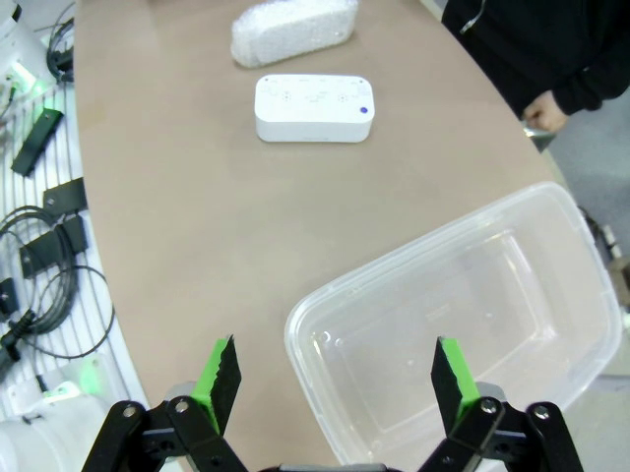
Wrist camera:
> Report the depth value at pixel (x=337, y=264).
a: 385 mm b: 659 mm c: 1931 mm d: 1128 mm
a
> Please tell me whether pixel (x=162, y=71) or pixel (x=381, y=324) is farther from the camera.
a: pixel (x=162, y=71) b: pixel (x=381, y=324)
a
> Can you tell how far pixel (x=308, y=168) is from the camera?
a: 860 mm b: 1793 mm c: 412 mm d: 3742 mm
c
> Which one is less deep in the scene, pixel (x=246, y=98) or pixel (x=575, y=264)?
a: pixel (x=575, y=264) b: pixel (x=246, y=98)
a
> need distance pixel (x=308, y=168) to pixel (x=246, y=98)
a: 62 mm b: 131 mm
b
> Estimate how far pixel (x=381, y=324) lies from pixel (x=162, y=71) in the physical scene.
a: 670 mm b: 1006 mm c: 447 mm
c
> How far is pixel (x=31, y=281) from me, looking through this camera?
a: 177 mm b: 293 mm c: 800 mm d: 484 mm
d
